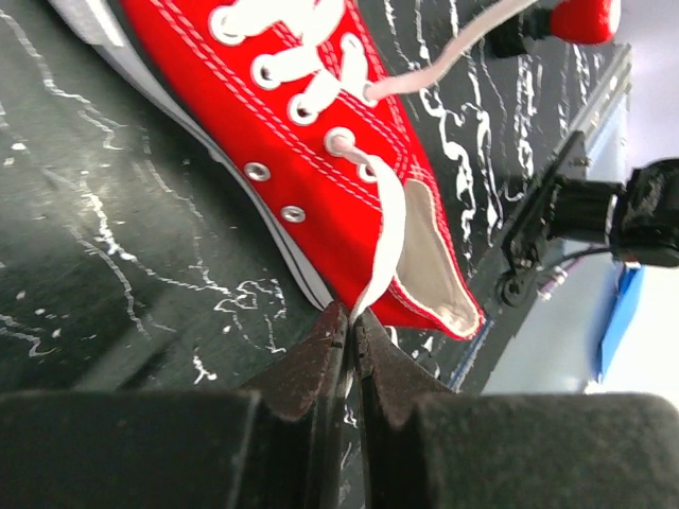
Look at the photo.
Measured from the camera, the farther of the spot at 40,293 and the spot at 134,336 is the spot at 134,336.
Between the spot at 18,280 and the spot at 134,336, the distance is 4.3 cm.
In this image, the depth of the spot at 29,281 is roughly 14.4 cm.
